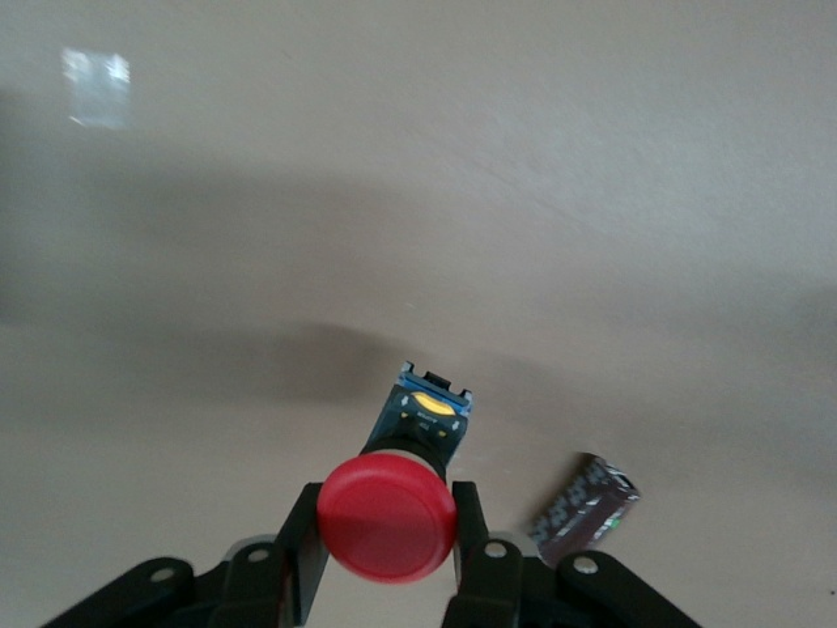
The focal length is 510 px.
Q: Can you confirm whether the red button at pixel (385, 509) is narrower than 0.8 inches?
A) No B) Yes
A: A
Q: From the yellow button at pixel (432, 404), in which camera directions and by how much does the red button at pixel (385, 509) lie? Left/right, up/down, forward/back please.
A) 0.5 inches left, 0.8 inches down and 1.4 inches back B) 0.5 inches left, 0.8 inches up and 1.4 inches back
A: A
